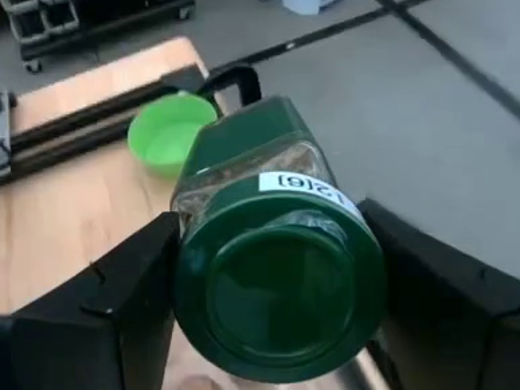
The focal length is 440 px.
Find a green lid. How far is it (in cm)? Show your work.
Position in the image: (281, 292)
Opposite edges: (178, 256), (379, 317)
Apparent size = sqrt((379 - 178)^2 + (317 - 256)^2) = 210 px
Real size: about 4.2 cm
Depth = focal length * real size / apparent size = 440 * 4.2 / 210 = 8.8 cm
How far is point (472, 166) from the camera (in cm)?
147.0
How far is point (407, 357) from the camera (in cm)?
8.3
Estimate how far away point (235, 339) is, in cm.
8.8
